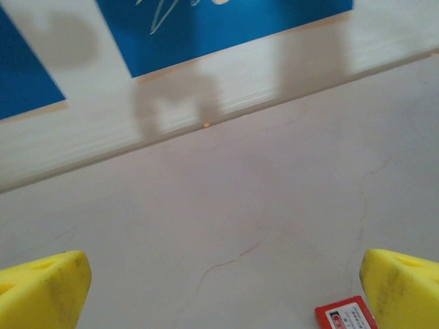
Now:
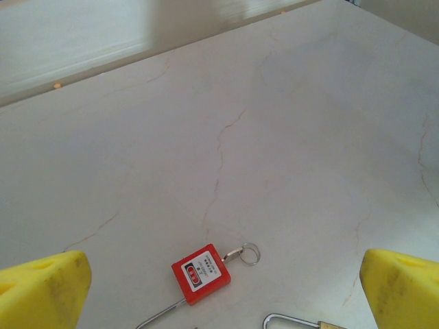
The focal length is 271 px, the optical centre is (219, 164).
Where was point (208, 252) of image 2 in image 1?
[356, 304]
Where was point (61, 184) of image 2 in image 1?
[208, 210]
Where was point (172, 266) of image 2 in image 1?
[315, 309]
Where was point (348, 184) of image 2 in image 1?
out of view
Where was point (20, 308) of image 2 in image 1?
on the gripper
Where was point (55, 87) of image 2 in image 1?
[205, 126]
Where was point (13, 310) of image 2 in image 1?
on the gripper
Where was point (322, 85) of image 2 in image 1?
out of view
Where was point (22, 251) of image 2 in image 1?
[176, 262]
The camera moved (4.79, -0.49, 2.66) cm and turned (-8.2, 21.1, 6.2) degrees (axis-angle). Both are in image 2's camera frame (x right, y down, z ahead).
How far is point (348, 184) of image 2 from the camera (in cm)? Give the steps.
Same point in image 1: out of view, so can't triangulate
Estimated depth ≈ 32.9 cm
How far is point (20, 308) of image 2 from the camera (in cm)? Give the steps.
Same point in image 1: it moves with the camera, so can't triangulate
Estimated depth ≈ 6.5 cm
